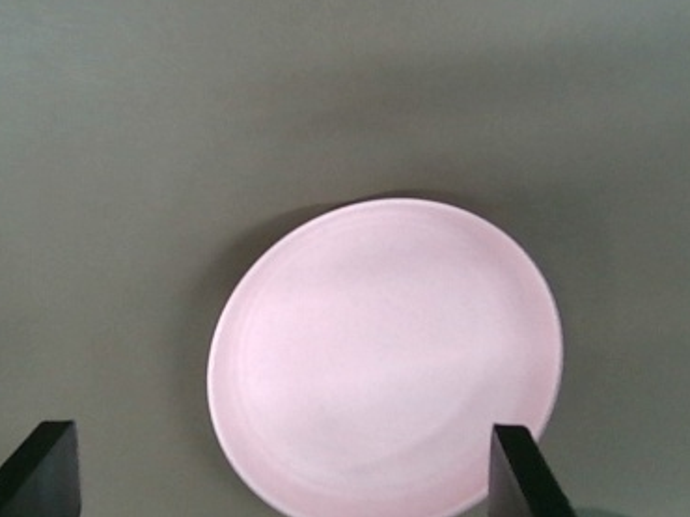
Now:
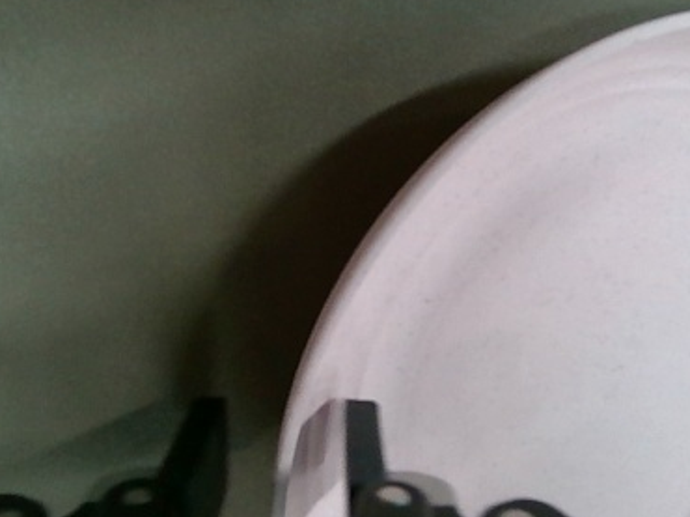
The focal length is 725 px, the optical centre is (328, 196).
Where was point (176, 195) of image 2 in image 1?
[207, 218]
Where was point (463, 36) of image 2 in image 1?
[332, 188]
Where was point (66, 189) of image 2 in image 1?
[169, 205]
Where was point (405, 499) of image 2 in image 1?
on the gripper
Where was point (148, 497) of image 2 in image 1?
on the gripper
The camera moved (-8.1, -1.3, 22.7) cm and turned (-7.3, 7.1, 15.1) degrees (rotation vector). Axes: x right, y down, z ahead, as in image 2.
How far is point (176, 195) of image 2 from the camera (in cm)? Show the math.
In image 1: (207, 218)
Lens distortion: small
Corrected for the turn = (207, 218) rotated by (7.3, -7.1, -15.1) degrees = (111, 170)
Parallax in x = 111 − 176 = -65 px
Pixels from centre = 111 − 328 = -217 px
Depth = (focal length × move right − pixels from centre × move ahead) / parallax = (725 × (-8.1) − (-217) × 22.7) / (-65) = (-5872.5 − (-4925.9)) / (-65) = -946.6 / (-65) = 14.6 cm
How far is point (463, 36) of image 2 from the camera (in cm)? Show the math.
In image 1: (332, 188)
Lens distortion: small
Corrected for the turn = (332, 188) rotated by (7.3, -7.1, -15.1) degrees = (228, 107)
Parallax in x = 228 − 463 = -235 px
Pixels from centre = 228 − 328 = -100 px
Depth = (focal length × move right − pixels from centre × move ahead) / parallax = (725 × (-8.1) − (-100) × 22.7) / (-235) = (-5872.5 − (-2270)) / (-235) = -3602.5 / (-235) = 15.3 cm
